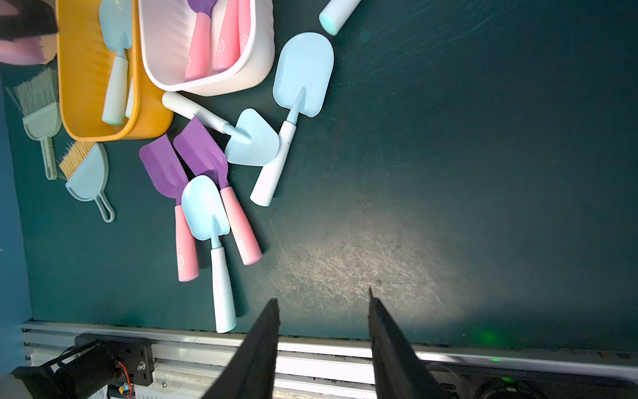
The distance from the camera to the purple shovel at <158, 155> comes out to 34.0 cm.
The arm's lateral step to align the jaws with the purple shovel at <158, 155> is 24.8 cm to the left.
